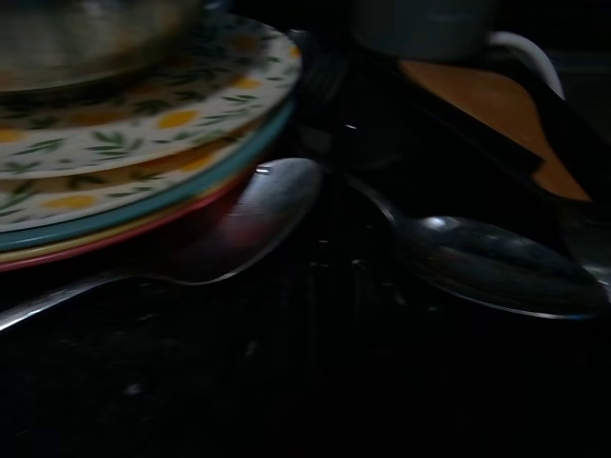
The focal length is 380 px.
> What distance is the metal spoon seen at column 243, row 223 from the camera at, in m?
0.142 m
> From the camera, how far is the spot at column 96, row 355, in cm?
11.4 cm
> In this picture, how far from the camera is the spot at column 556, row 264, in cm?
12.2 cm
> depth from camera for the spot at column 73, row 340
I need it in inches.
4.6 in
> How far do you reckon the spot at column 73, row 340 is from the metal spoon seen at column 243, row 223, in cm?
6.6 cm
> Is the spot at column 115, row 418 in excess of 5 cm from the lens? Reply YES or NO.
YES
